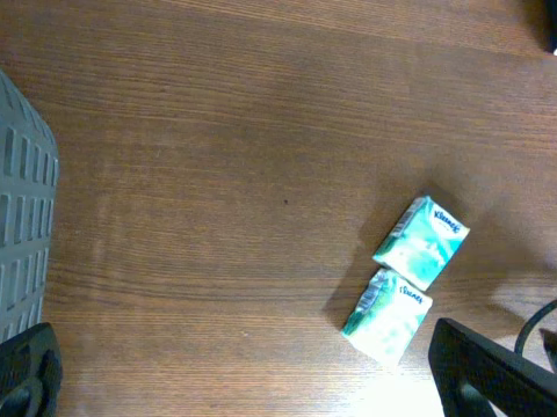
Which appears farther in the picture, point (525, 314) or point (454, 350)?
point (525, 314)

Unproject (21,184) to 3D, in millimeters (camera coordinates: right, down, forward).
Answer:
(-146, -14, 202)

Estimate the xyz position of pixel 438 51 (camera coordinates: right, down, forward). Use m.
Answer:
(0.163, -0.162, 0.400)

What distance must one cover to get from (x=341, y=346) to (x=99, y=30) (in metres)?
0.37

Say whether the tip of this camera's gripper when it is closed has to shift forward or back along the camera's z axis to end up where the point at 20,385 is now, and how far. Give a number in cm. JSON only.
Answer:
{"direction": "back", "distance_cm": 1.8}

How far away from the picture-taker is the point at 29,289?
0.25 meters

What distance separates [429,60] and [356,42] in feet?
0.26

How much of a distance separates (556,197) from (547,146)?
2.20 inches

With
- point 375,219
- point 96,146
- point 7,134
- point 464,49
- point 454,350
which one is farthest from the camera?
point 464,49

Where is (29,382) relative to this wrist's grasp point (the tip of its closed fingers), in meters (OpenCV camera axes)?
(-0.047, 0.006, -0.015)

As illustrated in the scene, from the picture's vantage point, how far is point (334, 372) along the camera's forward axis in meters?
0.37

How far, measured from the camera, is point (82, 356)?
0.31 meters

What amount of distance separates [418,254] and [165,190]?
0.24 meters

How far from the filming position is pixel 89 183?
12.56 inches

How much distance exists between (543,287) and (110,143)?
1.522 ft

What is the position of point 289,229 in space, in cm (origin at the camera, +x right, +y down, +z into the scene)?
(1.0, 2.0, 35.9)

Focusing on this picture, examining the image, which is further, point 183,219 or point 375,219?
point 375,219

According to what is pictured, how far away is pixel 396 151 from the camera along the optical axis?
1.269 feet

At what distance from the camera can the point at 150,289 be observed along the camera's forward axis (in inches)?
12.93

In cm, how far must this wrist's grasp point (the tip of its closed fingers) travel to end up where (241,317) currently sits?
26.2

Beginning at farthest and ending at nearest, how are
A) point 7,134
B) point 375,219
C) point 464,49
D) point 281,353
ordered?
point 464,49 > point 375,219 > point 281,353 > point 7,134

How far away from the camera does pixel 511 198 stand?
0.41 meters

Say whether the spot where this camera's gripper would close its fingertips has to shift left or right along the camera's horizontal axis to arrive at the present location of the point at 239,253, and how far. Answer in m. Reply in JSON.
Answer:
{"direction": "left", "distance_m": 0.028}

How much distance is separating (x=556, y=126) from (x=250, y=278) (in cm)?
37.0

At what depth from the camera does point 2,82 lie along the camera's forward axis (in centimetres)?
17.5

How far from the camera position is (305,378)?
359 mm
